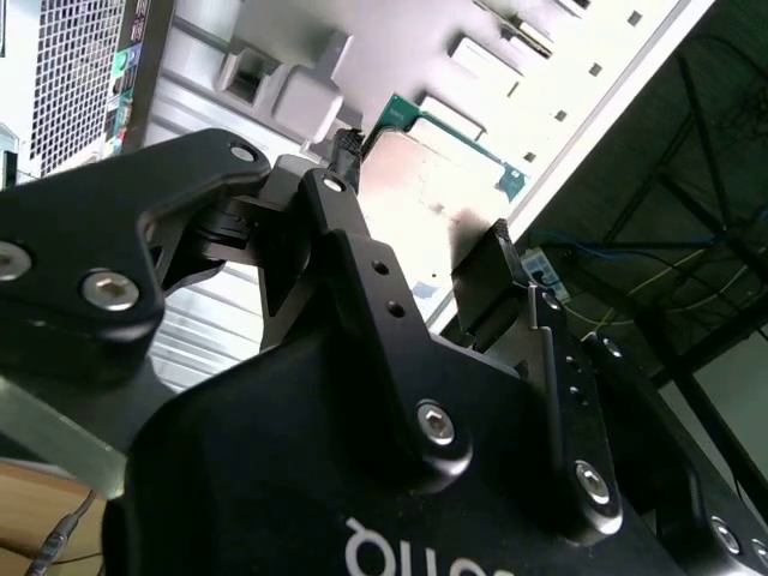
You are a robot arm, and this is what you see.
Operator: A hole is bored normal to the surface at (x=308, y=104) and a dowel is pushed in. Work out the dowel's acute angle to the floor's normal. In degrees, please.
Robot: 3
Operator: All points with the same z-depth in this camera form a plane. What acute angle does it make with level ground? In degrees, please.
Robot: 38
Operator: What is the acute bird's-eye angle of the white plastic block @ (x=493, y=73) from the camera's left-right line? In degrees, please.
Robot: 30
